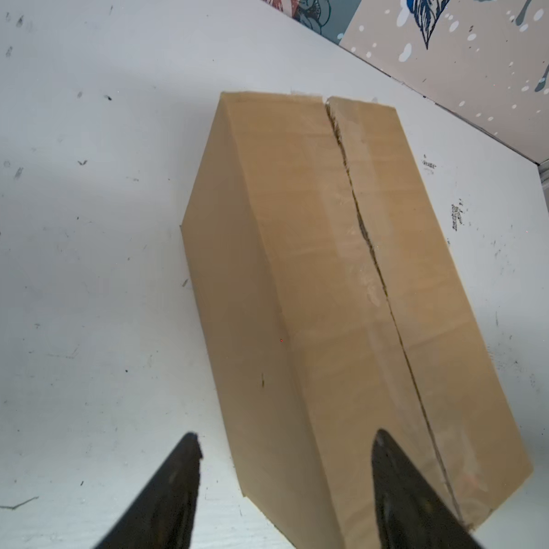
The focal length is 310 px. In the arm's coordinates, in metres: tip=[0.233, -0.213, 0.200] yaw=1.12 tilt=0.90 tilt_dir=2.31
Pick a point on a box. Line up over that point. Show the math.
Box: at (346, 285)
Going straight down, the gripper lands at: (183, 409)
Error right in the picture: about 0.050 m
Error up in the picture: about 0.062 m
Picture right, in the arm's axes = (cos(yaw), sin(yaw)) = (cos(1.12), sin(1.12)) = (0.436, 0.900)
Picture up, in the arm's axes = (-sin(yaw), cos(yaw)) = (-0.900, 0.436)
Move = error right * picture right + error up * picture up = 0.050 * (0.436, 0.900) + 0.062 * (-0.900, 0.436) = (-0.034, 0.072) m
Goal = tip + move = (0.233, -0.213) + (-0.034, 0.072) = (0.199, -0.141) m
Distance to move = sqrt((-0.034)^2 + 0.072^2) = 0.080 m
Lined up to begin with (within 0.02 m)? 0.080 >= 0.02, so no
